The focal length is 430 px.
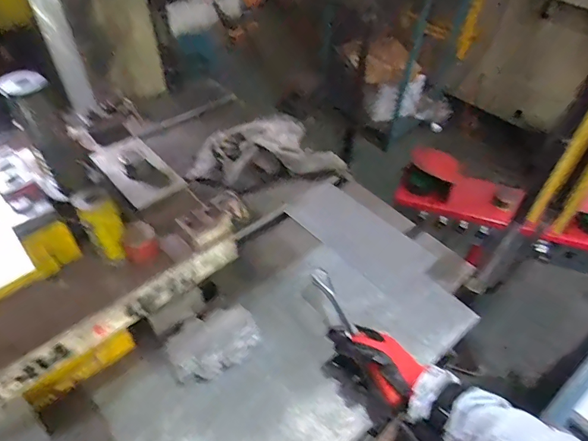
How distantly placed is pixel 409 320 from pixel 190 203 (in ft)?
1.222

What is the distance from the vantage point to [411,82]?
2603 mm

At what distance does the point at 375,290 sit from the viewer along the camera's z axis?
2.237ft

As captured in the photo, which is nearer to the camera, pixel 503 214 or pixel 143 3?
pixel 143 3

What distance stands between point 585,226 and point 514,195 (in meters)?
0.182

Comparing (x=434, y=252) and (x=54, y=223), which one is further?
(x=434, y=252)

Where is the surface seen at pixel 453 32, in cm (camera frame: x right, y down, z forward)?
(92.8, -108.8, 248.4)

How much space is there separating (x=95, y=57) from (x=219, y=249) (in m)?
0.605

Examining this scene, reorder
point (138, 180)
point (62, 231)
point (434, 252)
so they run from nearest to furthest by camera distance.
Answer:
1. point (62, 231)
2. point (138, 180)
3. point (434, 252)

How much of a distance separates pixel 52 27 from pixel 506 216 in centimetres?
120.4

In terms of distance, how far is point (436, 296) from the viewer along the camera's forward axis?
68.1 centimetres

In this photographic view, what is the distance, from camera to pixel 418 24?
2.373 meters

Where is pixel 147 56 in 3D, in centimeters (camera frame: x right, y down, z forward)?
(-34.0, -38.1, 99.7)

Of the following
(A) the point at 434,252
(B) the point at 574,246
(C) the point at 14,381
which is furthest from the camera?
(B) the point at 574,246

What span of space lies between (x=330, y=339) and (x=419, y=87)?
2386 mm

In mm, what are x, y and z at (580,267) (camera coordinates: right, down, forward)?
(789, 130, 1179)

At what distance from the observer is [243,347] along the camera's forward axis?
602 millimetres

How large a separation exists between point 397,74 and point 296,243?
6.378 ft

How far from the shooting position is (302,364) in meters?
0.596

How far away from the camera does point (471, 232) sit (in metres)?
1.217

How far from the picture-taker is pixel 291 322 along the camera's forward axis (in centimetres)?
63.9

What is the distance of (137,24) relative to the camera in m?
0.929

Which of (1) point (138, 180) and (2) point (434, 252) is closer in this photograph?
(1) point (138, 180)
